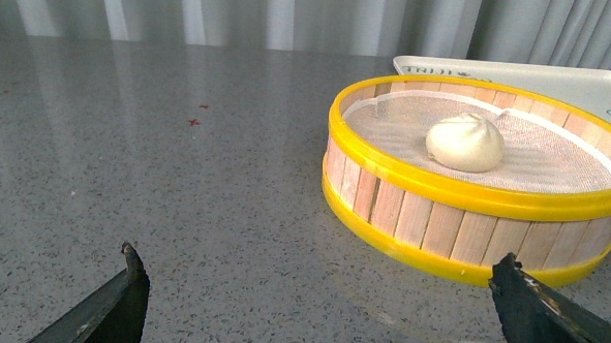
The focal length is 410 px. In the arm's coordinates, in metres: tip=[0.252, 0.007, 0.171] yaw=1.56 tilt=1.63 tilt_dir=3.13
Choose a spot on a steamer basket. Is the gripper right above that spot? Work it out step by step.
Steamer basket: at (449, 227)
Spot straight below the gripper: below the picture
Gap right in the picture ~ 0.093 m
Gap up in the picture ~ 0.125 m
Picture right, in the arm's axes = (cos(yaw), sin(yaw)) = (cos(1.56), sin(1.56)) = (0.011, 1.000)
Picture up, in the arm's axes = (-sin(yaw), cos(yaw)) = (-1.000, 0.011)
Move = gap right * picture right + gap up * picture up = 0.093 * (0.011, 1.000) + 0.125 * (-1.000, 0.011) = (-0.124, 0.094) m
New position = tip + move = (0.252, 0.007) + (-0.124, 0.094) = (0.128, 0.101) m
Length of the move = sqrt((-0.124)**2 + 0.094**2) = 0.156 m
Lined up (within 0.02 m)? 0.156 >= 0.02, so no
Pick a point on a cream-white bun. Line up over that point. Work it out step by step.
Cream-white bun: at (464, 143)
Spot straight below the gripper: below the picture
Gap right in the picture ~ 0.131 m
Gap up in the picture ~ 0.209 m
Picture right, in the arm's axes = (cos(yaw), sin(yaw)) = (cos(1.56), sin(1.56)) = (0.011, 1.000)
Picture up, in the arm's axes = (-sin(yaw), cos(yaw)) = (-1.000, 0.011)
Move = gap right * picture right + gap up * picture up = 0.131 * (0.011, 1.000) + 0.209 * (-1.000, 0.011) = (-0.208, 0.133) m
New position = tip + move = (0.252, 0.007) + (-0.208, 0.133) = (0.044, 0.140) m
Length of the move = sqrt((-0.208)**2 + 0.133**2) = 0.247 m
Lined up before moving (within 0.02 m)? 0.247 >= 0.02, so no
